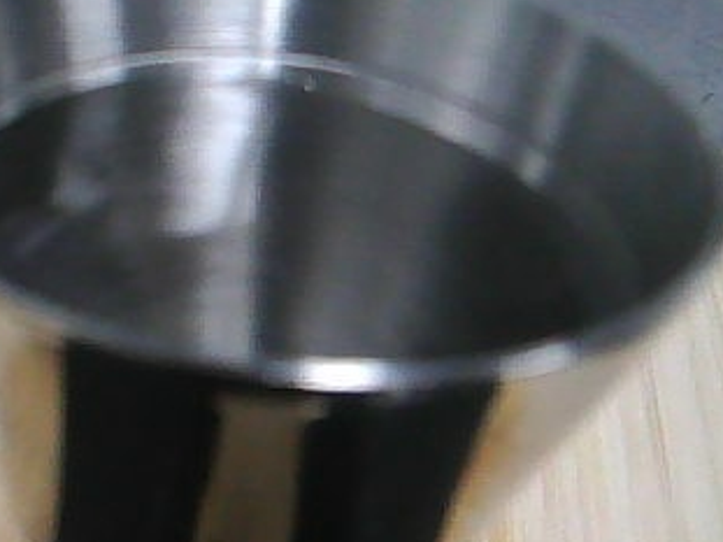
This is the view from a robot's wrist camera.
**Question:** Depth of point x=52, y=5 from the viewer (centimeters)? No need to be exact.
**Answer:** Its depth is about 9 cm.

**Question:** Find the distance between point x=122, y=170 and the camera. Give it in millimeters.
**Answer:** Roughly 101 mm from the viewpoint.

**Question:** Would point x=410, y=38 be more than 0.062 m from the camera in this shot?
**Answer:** Yes

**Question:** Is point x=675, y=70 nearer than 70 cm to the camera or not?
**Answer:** Yes

